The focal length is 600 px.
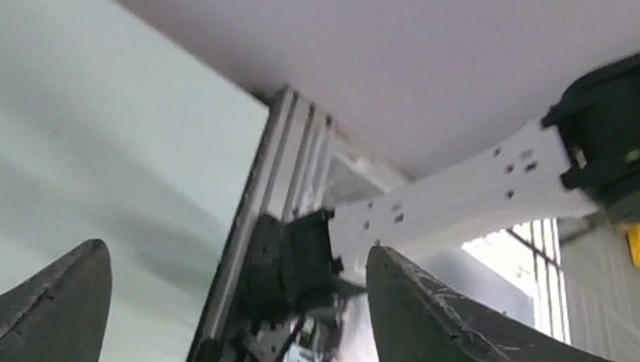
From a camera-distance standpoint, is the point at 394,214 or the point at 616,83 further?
the point at 394,214

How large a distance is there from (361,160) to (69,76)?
412 mm

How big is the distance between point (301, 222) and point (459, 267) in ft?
1.334

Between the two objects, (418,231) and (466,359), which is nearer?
(466,359)

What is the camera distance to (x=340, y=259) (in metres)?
0.524

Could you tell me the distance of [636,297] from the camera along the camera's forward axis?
297.9 centimetres

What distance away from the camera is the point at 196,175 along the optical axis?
65.4cm

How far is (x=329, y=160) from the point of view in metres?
0.806

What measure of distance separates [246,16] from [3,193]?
36.9cm

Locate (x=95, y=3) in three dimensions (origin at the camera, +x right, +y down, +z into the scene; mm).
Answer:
(-261, -207, 670)

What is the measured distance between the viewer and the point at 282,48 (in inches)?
30.17

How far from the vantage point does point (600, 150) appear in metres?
0.415

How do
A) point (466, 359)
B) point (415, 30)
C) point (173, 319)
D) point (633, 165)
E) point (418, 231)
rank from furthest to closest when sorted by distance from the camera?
1. point (415, 30)
2. point (173, 319)
3. point (418, 231)
4. point (633, 165)
5. point (466, 359)

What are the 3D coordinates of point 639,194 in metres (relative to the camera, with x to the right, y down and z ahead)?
(0.198, 0.009, 0.405)

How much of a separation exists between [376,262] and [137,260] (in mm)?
464

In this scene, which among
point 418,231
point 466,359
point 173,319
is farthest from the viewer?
point 173,319

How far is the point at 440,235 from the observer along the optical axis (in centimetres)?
47.6

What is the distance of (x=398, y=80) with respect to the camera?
2.571 ft

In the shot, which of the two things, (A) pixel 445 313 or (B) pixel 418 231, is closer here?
(A) pixel 445 313

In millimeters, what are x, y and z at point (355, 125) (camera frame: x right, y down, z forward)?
(46, -78, 855)

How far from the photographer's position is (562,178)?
42.4cm

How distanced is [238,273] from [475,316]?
1.772 ft

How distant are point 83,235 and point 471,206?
34.0cm
